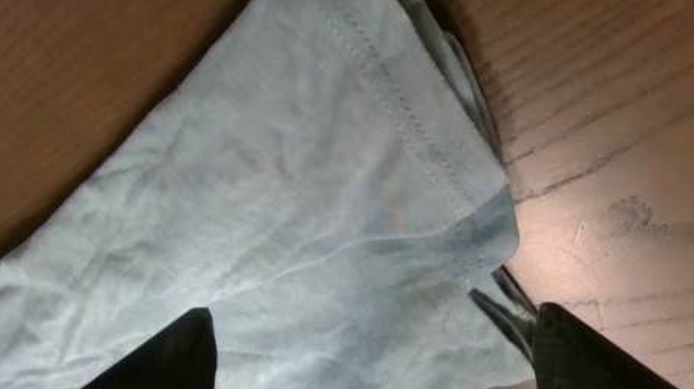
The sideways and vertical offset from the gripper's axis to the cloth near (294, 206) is 3.2 cm left and 3.1 cm down.
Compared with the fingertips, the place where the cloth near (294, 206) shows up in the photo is higher.
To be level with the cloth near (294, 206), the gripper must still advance 10.9 cm.
